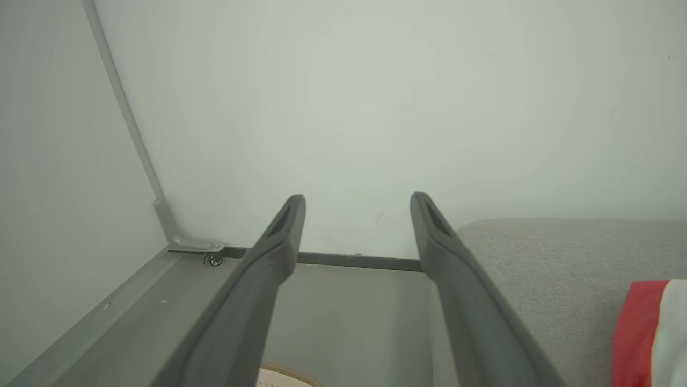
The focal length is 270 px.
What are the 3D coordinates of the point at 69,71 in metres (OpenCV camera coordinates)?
(-0.718, -0.318, 0.667)

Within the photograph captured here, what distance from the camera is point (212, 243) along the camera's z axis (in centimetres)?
98.6

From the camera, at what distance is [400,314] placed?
735mm

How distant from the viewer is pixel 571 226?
0.423 m

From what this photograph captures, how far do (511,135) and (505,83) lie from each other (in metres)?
0.121

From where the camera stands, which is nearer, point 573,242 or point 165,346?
point 573,242

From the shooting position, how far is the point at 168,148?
859 millimetres

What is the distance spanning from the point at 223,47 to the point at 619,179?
1.021 m

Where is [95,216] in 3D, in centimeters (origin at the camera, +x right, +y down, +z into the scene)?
(-70.0, 6.6, 73.5)

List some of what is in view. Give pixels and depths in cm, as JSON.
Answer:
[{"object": "seat", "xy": [563, 258], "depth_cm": 34.9}]

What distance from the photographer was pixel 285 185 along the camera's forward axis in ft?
2.724

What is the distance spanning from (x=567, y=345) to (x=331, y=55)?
65.1 cm

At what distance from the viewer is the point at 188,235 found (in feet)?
3.351

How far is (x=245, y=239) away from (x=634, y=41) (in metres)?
1.140

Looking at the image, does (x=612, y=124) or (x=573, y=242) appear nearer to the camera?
(x=573, y=242)

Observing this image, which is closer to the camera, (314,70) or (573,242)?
(573,242)

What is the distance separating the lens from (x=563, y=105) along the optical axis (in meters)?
0.569

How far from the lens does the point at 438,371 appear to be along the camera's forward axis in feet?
1.243
